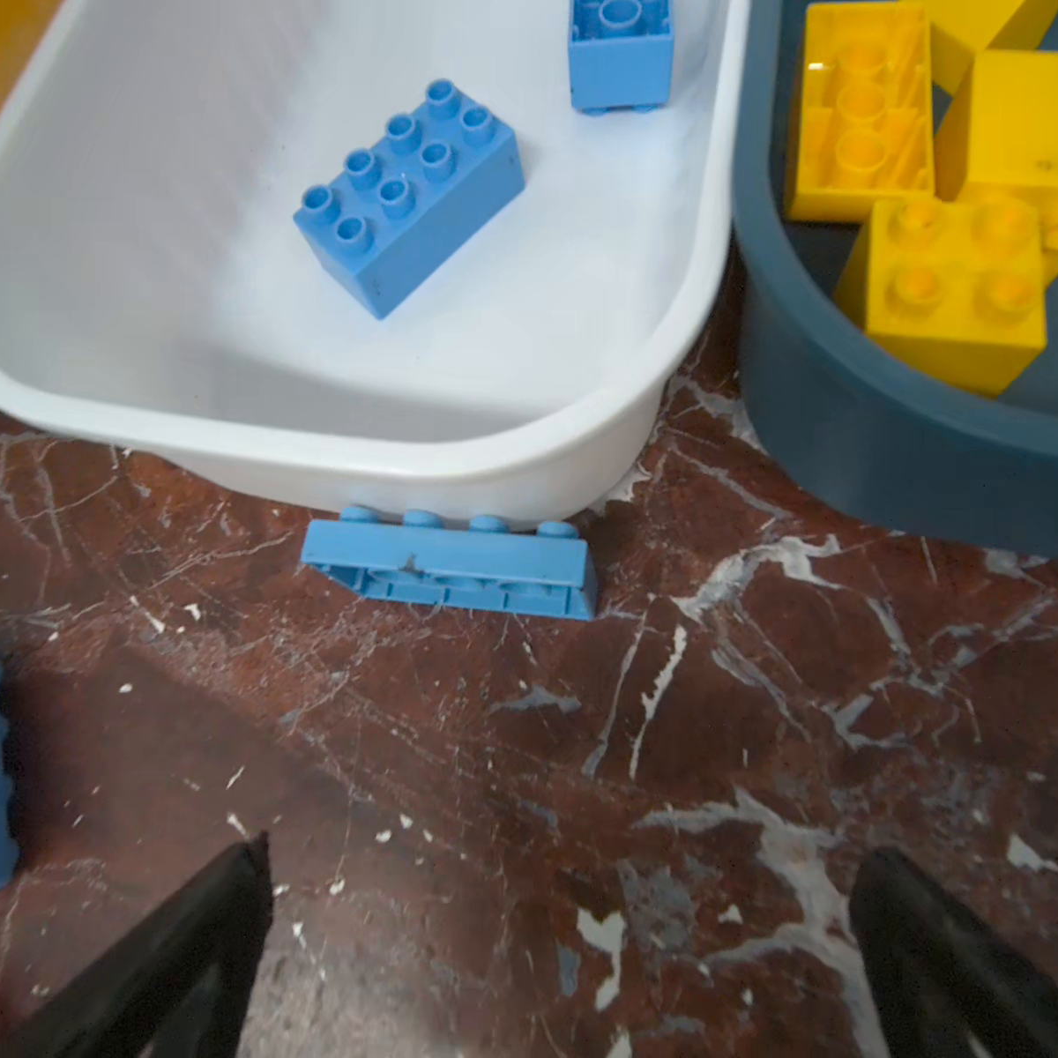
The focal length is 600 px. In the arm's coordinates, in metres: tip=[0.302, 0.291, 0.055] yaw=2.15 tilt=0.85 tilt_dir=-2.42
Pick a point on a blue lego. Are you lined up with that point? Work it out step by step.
Blue lego: pixel (430, 563)
Spot straight below the gripper: (579, 846)
Error right in the image ≈ -0.027 m
Error up in the image ≈ 0.054 m
Image right, in the arm's axes = (cos(yaw), sin(yaw)) = (cos(2.15), sin(2.15)) = (-0.547, 0.837)
Image up, in the arm's axes = (-sin(yaw), cos(yaw)) = (-0.837, -0.547)
Move = error right * image right + error up * image up = -0.027 * (-0.547, 0.837) + 0.054 * (-0.837, -0.547) = (-0.030, -0.052) m
Target = tip + move = (0.302, 0.291) + (-0.030, -0.052) = (0.272, 0.239) m
Length of the move = sqrt((-0.030)^2 + (-0.052)^2) = 0.060 m
Lined up (within 0.02 m)? 0.060 >= 0.02, so no
